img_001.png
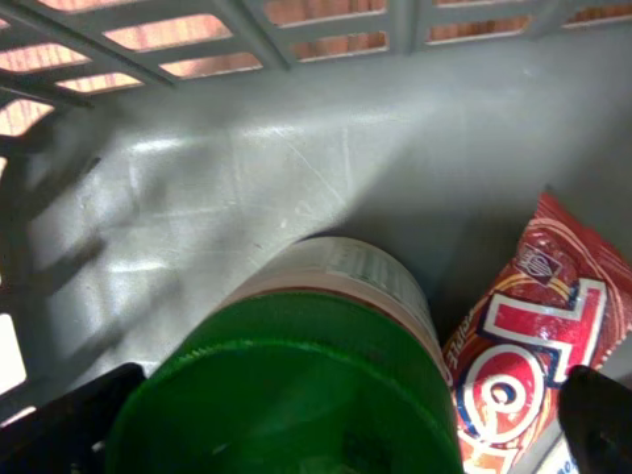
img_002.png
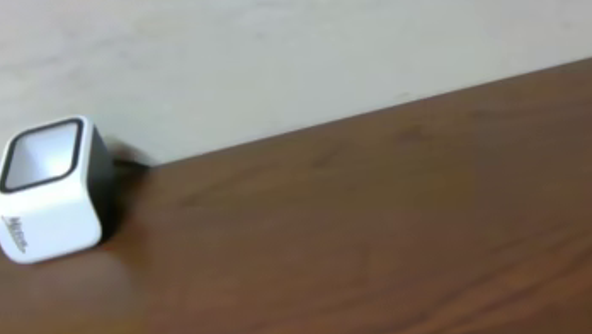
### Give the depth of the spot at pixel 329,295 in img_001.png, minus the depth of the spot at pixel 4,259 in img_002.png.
-44.6 cm

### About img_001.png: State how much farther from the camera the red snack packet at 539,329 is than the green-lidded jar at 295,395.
roughly 5.1 cm

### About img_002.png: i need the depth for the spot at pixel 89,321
roughly 41.6 cm

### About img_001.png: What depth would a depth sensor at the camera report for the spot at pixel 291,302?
roughly 8.3 cm

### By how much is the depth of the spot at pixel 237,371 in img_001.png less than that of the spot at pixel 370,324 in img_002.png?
26.2 cm

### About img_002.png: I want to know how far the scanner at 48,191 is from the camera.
roughly 48.3 cm

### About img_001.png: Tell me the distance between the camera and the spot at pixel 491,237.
roughly 13.9 cm

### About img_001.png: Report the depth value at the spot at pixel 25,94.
roughly 12.0 cm

